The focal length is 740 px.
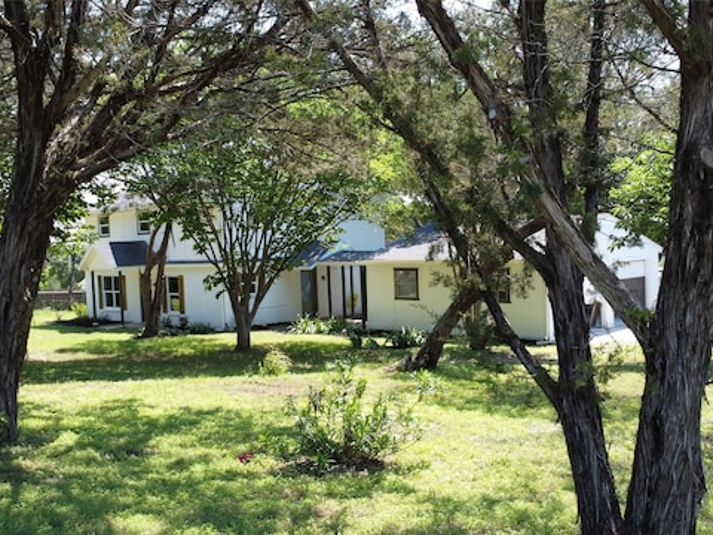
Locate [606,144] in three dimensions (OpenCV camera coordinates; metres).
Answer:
(2.06, -1.01, 6.03)

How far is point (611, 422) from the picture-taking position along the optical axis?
9.11 meters

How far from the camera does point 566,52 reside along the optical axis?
5.25 metres

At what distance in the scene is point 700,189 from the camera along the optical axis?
11.8ft

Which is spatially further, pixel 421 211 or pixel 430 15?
pixel 421 211

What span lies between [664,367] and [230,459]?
4.81 meters

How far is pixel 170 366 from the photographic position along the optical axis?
624 inches

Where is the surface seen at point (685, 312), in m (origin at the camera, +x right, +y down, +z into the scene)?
(1.62, 0.22, 3.60)

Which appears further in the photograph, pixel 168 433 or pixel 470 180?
pixel 168 433

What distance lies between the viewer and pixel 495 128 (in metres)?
4.22

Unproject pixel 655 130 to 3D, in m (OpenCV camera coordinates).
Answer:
(3.18, -1.46, 7.77)

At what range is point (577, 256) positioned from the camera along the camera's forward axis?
3900 millimetres

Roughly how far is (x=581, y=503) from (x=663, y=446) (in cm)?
76

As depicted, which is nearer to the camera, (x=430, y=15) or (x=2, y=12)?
(x=430, y=15)

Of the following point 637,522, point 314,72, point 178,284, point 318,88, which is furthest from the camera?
point 178,284

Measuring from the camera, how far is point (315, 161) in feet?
35.3

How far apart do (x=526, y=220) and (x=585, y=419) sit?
142 centimetres

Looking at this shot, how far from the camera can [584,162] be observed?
4994 millimetres

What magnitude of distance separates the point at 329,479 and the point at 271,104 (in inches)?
156

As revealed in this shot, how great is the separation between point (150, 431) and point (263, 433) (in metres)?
1.30

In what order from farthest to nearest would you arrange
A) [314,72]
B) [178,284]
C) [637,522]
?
1. [178,284]
2. [314,72]
3. [637,522]

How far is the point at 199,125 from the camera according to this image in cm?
775

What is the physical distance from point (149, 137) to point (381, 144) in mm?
3690
